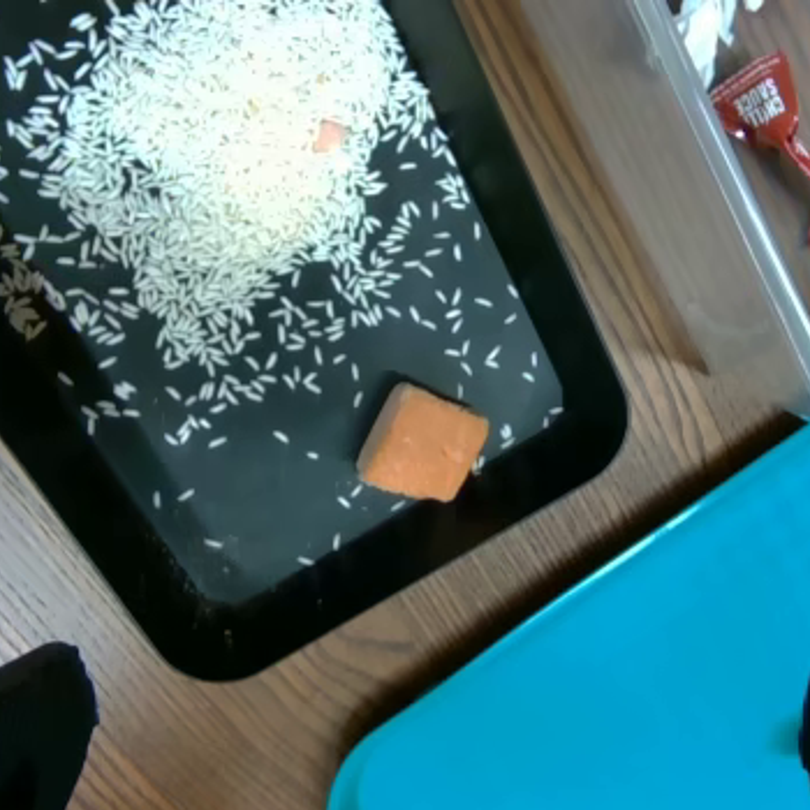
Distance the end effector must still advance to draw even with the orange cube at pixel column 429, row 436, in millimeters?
I'd say 172 millimeters.
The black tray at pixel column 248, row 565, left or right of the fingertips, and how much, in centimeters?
That's 7.8 centimeters left.
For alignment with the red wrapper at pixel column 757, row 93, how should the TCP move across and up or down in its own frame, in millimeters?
It's 115 millimeters right and 59 millimeters up in the gripper's frame.
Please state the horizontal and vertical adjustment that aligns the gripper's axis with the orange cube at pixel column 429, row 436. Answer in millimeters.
To center the orange cube at pixel column 429, row 436 on the tool axis, the gripper moves 7 millimeters left and 54 millimeters down.
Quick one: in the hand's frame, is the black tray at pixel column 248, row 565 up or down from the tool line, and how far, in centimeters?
The up/down move of the end effector in its own frame that lines it up with the black tray at pixel column 248, row 565 is 10.8 centimeters down.
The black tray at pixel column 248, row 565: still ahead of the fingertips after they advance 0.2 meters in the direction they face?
No.
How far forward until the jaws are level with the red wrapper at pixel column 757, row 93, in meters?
Close to 0.232 meters.
